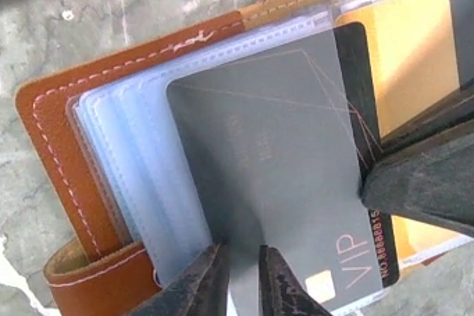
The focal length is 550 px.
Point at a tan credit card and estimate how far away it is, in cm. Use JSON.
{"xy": [441, 32], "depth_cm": 15.4}
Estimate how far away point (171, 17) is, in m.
0.134
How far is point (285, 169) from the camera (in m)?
0.147
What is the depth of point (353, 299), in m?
0.169
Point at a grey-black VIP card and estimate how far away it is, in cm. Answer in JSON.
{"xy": [278, 144], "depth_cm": 14.4}
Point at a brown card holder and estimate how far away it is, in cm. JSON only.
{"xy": [102, 276], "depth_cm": 13.0}
